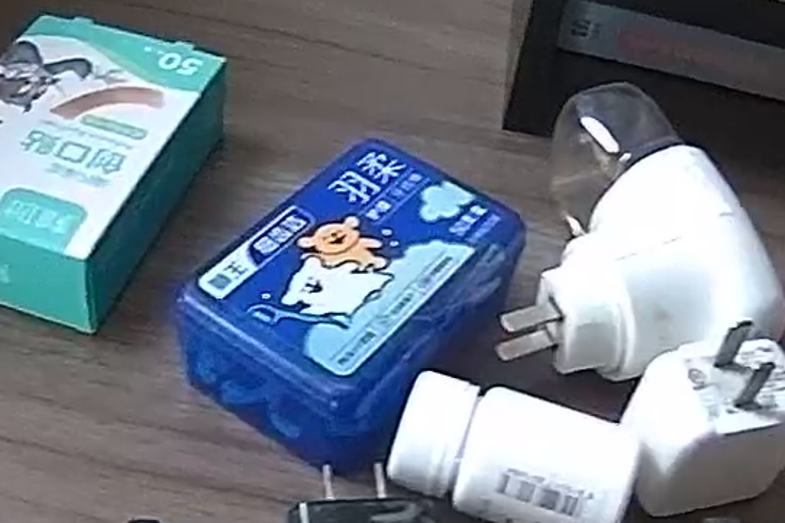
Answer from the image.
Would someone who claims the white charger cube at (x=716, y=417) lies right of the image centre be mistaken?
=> no
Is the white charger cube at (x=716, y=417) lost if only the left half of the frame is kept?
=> yes
